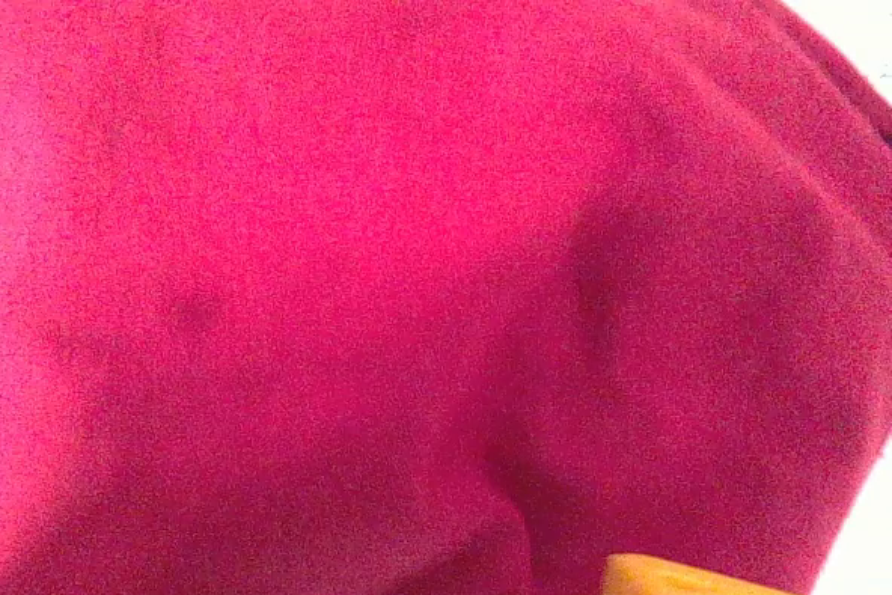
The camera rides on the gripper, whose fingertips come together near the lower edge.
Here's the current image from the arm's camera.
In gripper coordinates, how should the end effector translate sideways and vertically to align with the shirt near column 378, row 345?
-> left by 0.6 centimetres and up by 3.8 centimetres
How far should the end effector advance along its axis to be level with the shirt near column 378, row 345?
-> 0.8 centimetres
